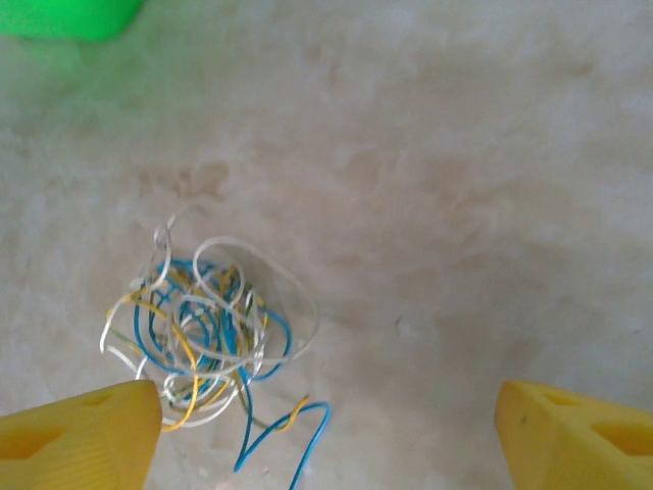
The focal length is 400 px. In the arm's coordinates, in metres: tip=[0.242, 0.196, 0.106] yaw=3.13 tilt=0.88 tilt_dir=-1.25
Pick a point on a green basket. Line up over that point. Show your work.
Green basket: pixel (73, 19)
Spot straight below the gripper: (406, 401)
Offset right in the picture ≈ -0.236 m
Offset up in the picture ≈ 0.284 m
Picture right, in the arm's axes = (cos(yaw), sin(yaw)) = (cos(3.13), sin(3.13)) = (-1.000, 0.012)
Picture up, in the arm's axes = (-sin(yaw), cos(yaw)) = (-0.012, -1.000)
Move = offset right × picture right + offset up × picture up = -0.236 × (-1.000, 0.012) + 0.284 × (-0.012, -1.000) = (0.233, -0.287) m
Goal = tip + move = (0.242, 0.196) + (0.233, -0.287) = (0.475, -0.091) m
Length of the move = √(0.233² + (-0.287)²) = 0.370 m
Lined up before the move (within 0.02 m)? 0.370 ≥ 0.02, so no
